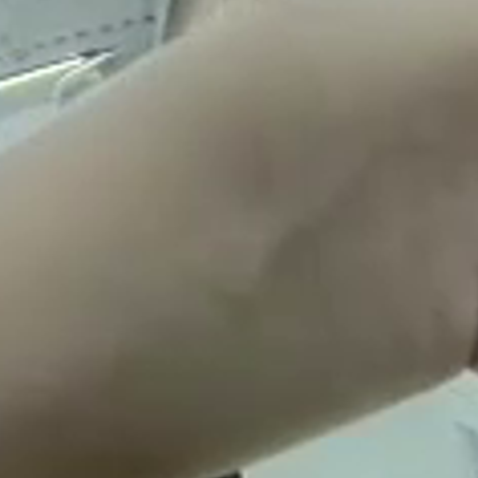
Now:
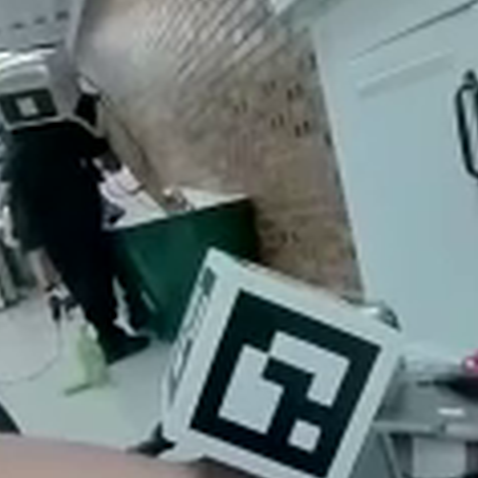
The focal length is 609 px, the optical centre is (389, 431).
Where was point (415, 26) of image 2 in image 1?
hidden
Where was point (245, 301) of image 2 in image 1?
moved
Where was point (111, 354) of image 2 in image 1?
hidden
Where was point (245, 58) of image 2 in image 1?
hidden
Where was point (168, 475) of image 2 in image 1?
moved
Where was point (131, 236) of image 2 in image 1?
hidden
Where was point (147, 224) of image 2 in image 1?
hidden
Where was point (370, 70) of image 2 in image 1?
hidden
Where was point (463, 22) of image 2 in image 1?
out of view
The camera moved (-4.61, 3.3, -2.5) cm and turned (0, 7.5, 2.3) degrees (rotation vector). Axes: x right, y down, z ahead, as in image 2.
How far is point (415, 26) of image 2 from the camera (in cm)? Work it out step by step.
Same point in image 1: hidden, so can't triangulate
Depth ≈ 61.1 cm
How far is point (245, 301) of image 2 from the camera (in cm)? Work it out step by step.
Same point in image 1: it moved, so can't triangulate
Depth ≈ 19.2 cm
